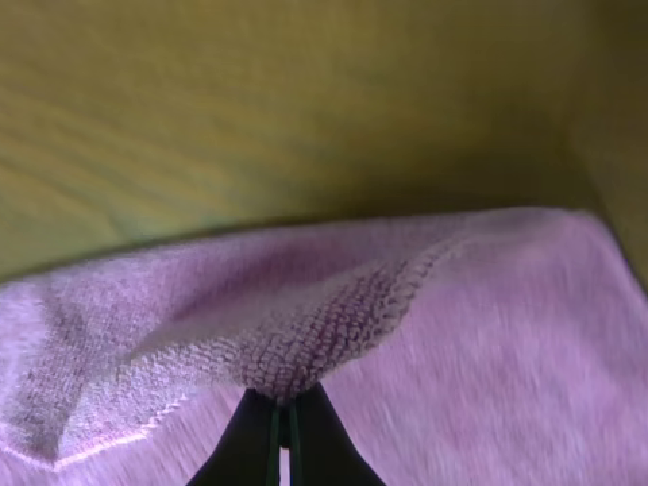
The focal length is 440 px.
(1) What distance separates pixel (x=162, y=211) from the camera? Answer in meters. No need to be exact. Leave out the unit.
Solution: 0.19
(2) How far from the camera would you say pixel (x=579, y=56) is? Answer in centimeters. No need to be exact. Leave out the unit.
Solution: 18
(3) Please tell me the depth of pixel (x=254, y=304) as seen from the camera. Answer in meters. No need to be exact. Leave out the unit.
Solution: 0.19
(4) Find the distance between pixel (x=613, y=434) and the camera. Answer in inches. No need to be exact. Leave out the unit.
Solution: 7
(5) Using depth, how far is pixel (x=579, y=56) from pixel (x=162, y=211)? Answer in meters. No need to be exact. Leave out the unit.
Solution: 0.18
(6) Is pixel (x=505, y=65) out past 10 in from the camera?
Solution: nope
